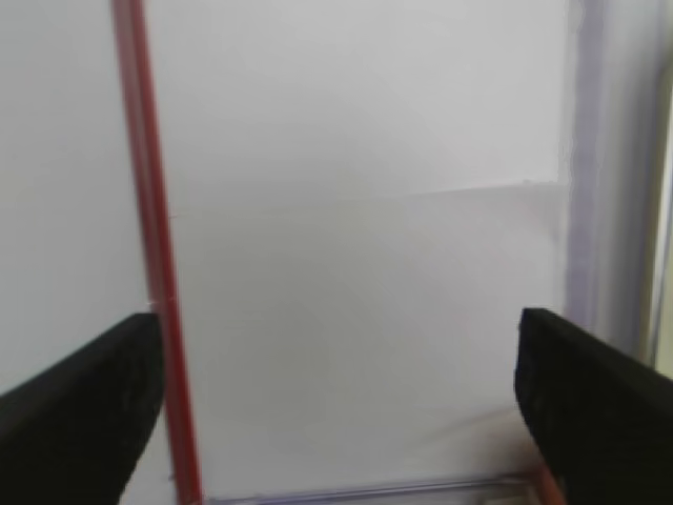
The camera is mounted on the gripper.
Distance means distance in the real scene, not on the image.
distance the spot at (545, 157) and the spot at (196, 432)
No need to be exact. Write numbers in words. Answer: Seven inches.
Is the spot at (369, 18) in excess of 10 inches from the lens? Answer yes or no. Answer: No.
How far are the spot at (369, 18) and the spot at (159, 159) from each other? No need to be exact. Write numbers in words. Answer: Four inches.
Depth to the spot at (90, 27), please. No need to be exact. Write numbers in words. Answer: Seven inches.
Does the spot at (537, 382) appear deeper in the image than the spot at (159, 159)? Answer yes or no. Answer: No.
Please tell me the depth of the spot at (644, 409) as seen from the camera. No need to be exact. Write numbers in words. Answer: Three inches.
